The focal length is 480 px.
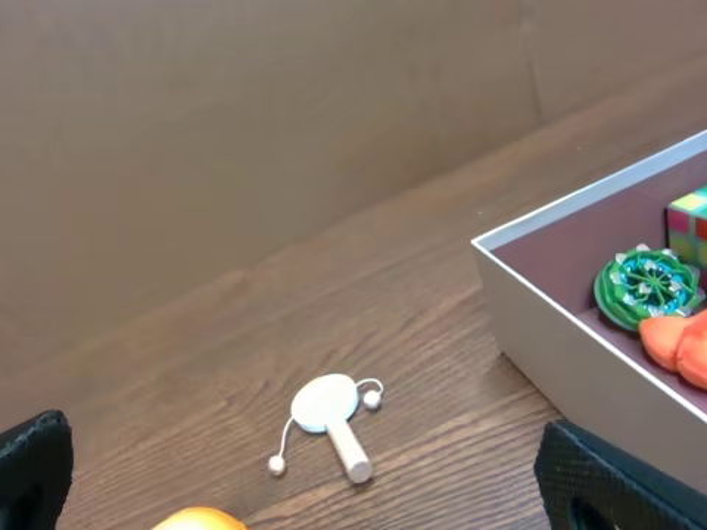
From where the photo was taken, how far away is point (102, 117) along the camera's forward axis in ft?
1.627

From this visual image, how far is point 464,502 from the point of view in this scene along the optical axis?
10.14 inches

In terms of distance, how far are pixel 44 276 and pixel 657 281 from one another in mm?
609

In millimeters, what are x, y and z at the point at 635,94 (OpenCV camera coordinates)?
(345, -209, 618)

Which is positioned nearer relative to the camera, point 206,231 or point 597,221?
point 597,221

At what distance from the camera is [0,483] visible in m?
0.068

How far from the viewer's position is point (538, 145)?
1.963 ft

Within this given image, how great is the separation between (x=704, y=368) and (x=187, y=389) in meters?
0.374

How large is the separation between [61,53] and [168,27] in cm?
11.3

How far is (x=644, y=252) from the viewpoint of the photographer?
1.034 feet

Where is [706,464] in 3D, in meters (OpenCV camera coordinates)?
(0.121, 0.069, 0.175)

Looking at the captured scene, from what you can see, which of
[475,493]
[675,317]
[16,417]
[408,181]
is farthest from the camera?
[408,181]

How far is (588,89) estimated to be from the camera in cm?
63.7

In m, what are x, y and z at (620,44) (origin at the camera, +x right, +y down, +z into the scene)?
(0.330, -0.274, 0.622)

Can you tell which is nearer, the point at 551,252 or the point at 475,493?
the point at 475,493

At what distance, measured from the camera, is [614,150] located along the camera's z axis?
1.709 ft

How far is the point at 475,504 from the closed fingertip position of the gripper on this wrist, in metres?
0.198

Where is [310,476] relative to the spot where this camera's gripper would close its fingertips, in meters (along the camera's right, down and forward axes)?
(-0.018, 0.101, 0.208)

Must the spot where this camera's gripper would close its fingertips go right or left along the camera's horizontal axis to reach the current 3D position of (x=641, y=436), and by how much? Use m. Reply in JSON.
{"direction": "right", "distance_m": 0.129}

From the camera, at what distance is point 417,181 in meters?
0.627

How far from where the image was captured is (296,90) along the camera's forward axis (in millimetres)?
540

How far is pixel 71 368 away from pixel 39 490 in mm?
545

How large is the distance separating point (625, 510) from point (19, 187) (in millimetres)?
608

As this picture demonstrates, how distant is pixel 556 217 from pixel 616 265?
0.173 ft

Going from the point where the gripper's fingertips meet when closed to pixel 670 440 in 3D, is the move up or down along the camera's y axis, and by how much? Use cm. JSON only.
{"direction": "down", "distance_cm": 3.2}

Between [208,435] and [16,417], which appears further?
[16,417]

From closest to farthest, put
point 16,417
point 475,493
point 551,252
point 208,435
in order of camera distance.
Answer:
1. point 475,493
2. point 551,252
3. point 208,435
4. point 16,417
